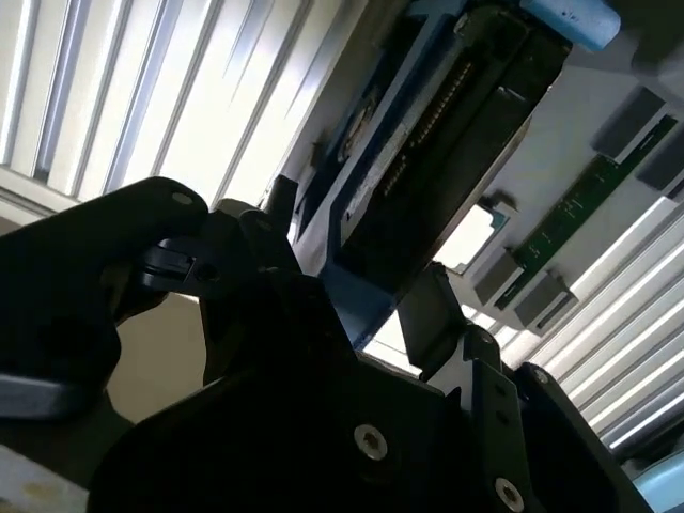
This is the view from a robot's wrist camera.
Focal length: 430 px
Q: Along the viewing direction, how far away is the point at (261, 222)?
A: 11.5 cm.
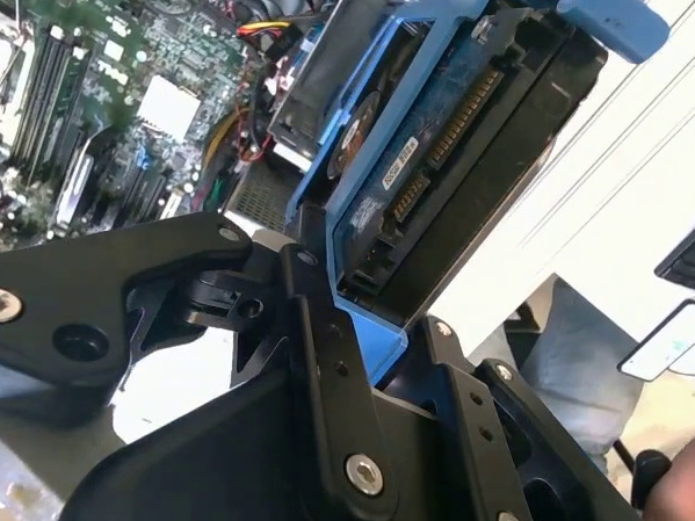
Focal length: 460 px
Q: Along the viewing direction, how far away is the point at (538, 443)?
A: 10.1 cm.
